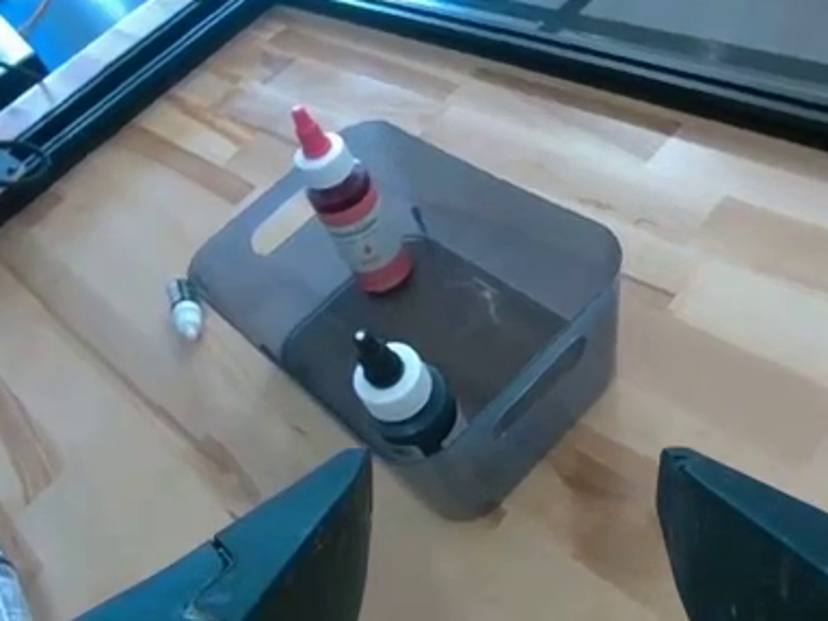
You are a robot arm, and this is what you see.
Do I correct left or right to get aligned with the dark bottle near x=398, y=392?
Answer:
From what I can see, left.
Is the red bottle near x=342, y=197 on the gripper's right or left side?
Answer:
Left!
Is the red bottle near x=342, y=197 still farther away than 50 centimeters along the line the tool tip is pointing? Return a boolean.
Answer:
false
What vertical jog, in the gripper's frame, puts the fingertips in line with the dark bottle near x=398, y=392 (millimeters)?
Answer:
It's 45 millimeters down.
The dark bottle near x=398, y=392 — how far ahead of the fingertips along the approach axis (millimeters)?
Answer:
It's 146 millimeters.
